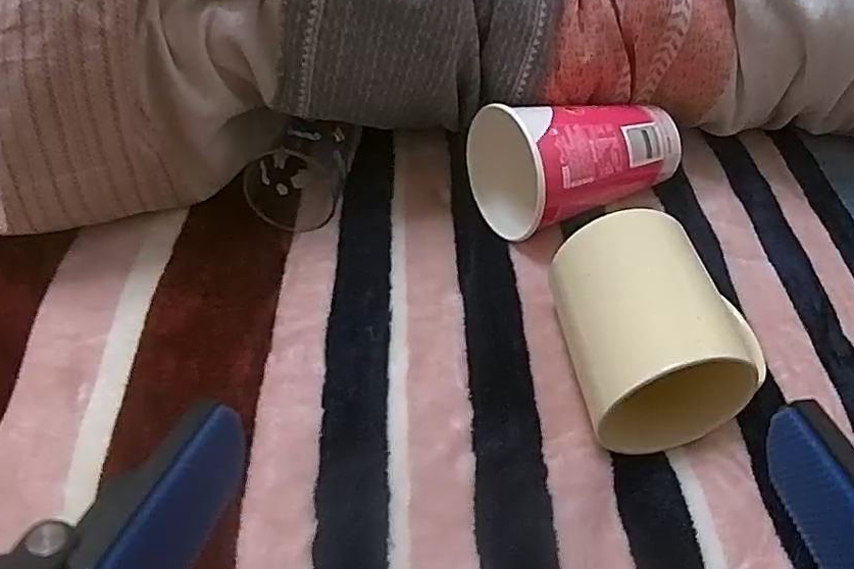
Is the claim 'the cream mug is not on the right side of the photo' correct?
no

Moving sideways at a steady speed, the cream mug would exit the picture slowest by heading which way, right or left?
left

